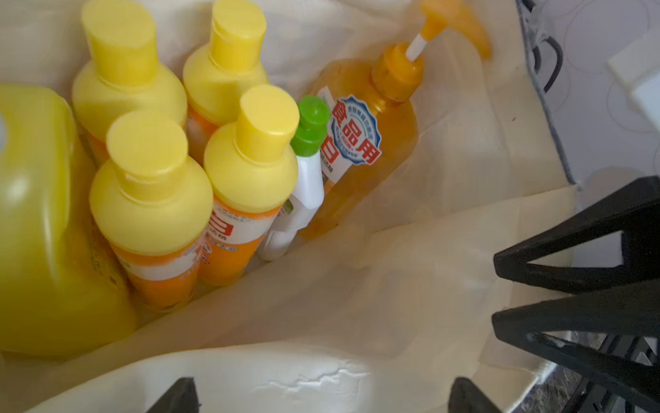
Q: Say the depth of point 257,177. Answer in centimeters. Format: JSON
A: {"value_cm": 16.6}
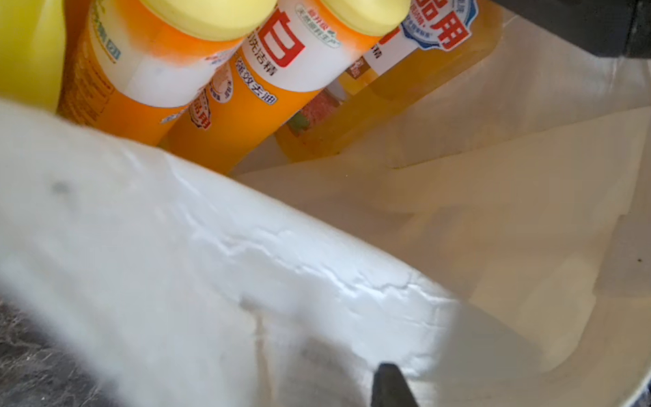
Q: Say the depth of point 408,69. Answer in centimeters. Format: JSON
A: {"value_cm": 27.8}
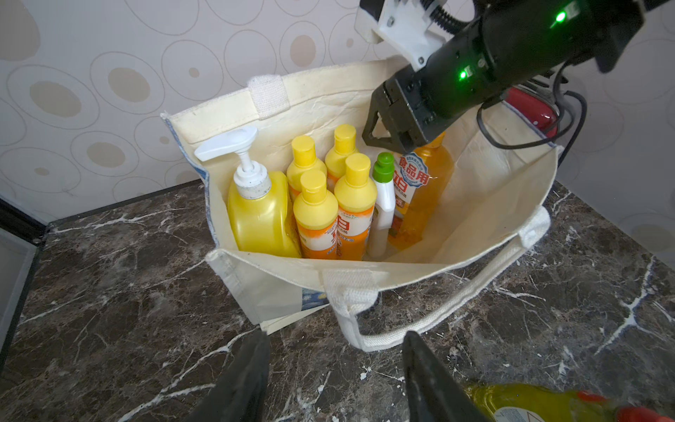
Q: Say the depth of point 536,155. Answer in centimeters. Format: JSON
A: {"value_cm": 24.4}
